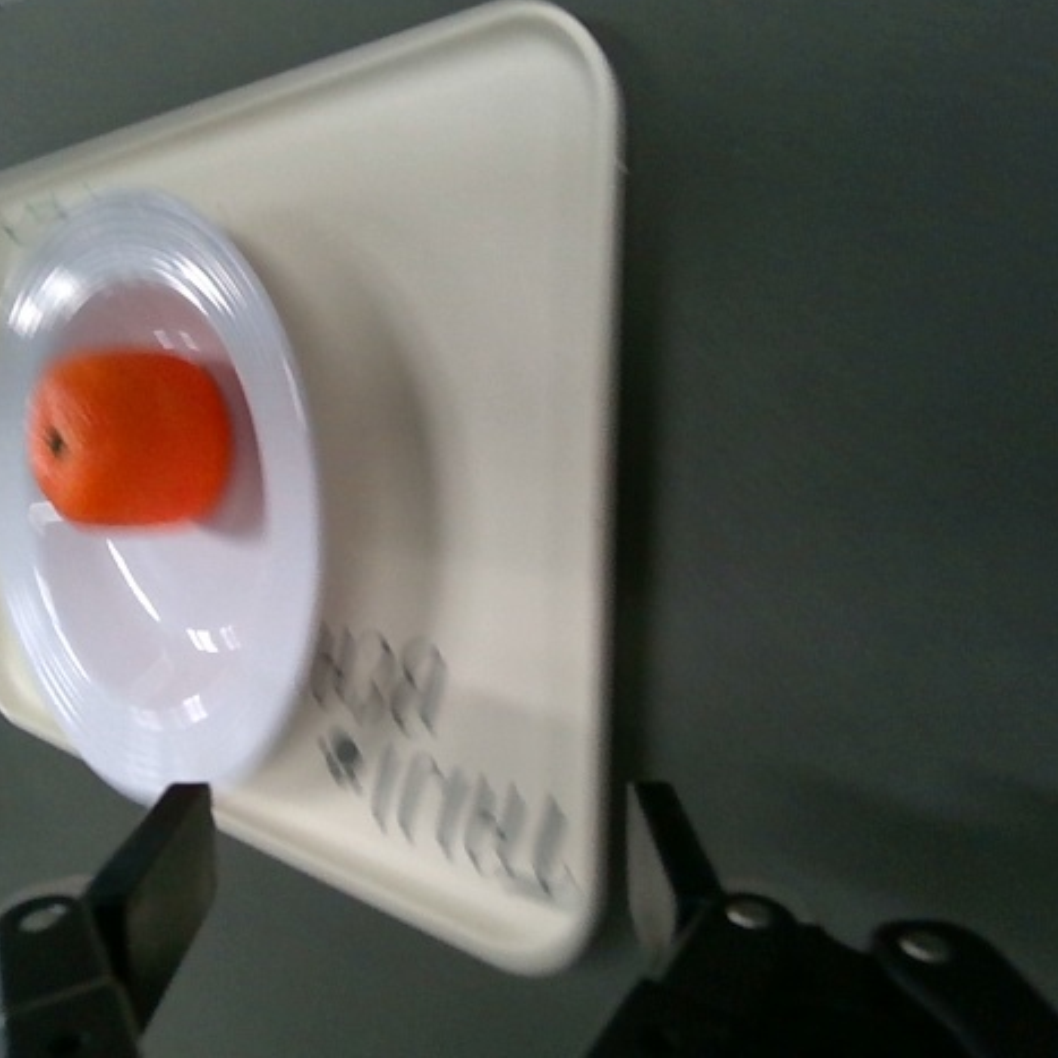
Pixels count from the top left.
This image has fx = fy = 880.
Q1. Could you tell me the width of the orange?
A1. Approximately 6.7 cm

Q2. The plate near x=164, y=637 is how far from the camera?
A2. Approximately 36.8 cm

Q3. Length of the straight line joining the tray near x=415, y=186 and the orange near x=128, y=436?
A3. Approximately 12.1 cm

